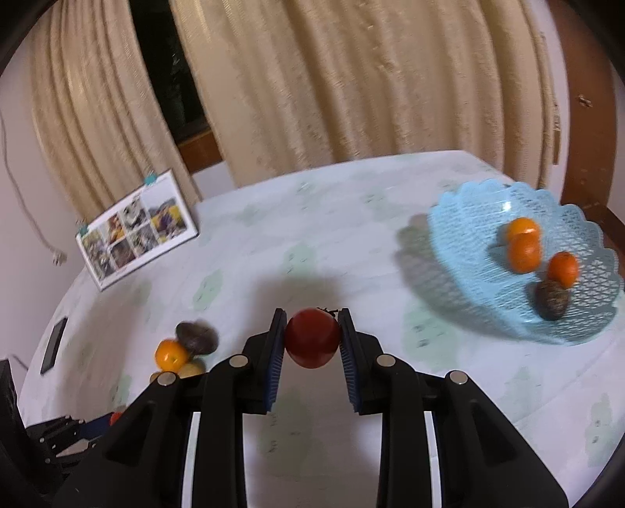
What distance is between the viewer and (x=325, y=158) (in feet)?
2.338

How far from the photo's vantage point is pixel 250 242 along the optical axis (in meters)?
0.349

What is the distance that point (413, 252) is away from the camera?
0.804 feet

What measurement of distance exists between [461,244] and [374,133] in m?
0.565

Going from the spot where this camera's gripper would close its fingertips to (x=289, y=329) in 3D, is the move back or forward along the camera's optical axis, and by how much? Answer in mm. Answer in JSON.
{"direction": "back", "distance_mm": 22}

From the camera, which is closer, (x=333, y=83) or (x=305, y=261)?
(x=305, y=261)

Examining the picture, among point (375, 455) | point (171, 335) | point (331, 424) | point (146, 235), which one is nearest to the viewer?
point (375, 455)

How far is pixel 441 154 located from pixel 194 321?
0.537 m

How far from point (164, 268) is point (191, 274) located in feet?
0.305

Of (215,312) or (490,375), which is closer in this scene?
(490,375)

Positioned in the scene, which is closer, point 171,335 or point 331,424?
point 331,424

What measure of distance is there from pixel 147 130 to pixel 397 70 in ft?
2.366

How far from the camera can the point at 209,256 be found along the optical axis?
353mm

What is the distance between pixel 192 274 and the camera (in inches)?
12.95

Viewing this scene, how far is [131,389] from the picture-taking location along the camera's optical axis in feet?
0.604

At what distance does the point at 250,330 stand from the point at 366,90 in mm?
678

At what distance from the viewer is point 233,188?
31.00 inches

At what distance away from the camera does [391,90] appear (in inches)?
19.25

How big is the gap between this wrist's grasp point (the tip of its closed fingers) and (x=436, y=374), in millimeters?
104

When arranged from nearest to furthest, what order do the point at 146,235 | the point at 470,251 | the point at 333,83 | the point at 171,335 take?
1. the point at 470,251
2. the point at 171,335
3. the point at 146,235
4. the point at 333,83

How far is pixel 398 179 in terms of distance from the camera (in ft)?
1.256

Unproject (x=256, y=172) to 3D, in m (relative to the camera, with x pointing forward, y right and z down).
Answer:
(0.702, -0.166, -0.260)

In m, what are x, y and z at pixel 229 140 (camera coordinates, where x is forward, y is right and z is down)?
(0.595, -0.225, -0.325)

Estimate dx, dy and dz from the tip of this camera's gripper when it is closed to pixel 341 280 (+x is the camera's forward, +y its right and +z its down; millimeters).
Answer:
(113, 31, -11)

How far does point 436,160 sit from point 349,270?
0.337m

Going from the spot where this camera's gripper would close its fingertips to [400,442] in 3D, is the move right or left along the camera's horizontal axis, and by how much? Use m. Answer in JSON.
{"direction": "right", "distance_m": 0.021}

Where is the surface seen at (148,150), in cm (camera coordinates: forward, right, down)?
(55.9, -49.2, -32.3)
